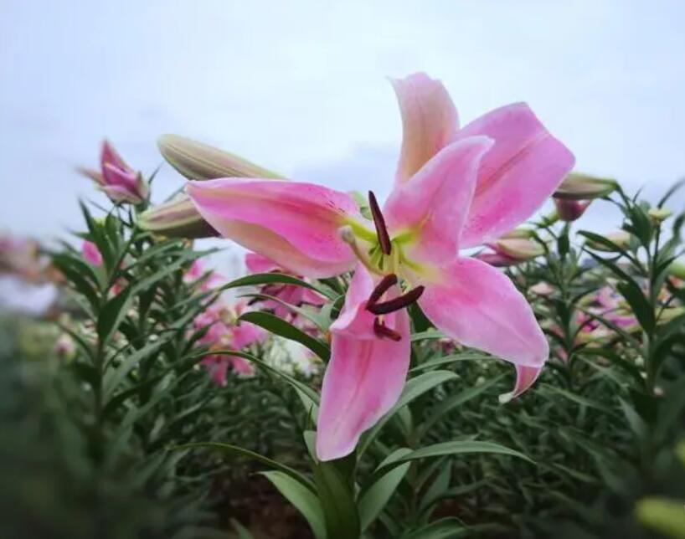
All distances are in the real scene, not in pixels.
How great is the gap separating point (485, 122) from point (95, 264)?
0.66 m

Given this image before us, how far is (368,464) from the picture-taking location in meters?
1.07

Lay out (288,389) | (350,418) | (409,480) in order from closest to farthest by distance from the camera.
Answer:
1. (350,418)
2. (409,480)
3. (288,389)

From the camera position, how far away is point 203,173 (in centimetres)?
49

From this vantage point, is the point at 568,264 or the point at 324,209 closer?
the point at 324,209

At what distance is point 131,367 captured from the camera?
2.56ft

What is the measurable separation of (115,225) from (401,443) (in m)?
0.42

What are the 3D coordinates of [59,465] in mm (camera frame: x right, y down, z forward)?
(-80, 56, 215)

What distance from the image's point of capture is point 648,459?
52 cm

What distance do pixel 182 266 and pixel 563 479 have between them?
0.59 metres

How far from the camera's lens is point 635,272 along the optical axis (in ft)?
3.05

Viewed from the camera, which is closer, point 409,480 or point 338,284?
point 338,284

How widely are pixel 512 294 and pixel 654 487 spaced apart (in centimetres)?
12

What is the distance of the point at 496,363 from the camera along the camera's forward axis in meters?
1.30

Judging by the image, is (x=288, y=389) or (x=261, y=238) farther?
(x=288, y=389)

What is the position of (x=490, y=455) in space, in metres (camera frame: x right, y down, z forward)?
(0.23, 0.28, 1.15)

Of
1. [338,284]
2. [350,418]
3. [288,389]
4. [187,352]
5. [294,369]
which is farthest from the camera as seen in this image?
[294,369]

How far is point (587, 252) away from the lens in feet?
2.86

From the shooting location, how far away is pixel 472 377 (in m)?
1.28

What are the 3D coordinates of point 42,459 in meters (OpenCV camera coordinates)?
(-0.08, 0.05, 0.21)

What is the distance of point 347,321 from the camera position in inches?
14.5

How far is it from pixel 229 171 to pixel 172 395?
67 centimetres

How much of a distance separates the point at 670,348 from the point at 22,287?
2.43 feet
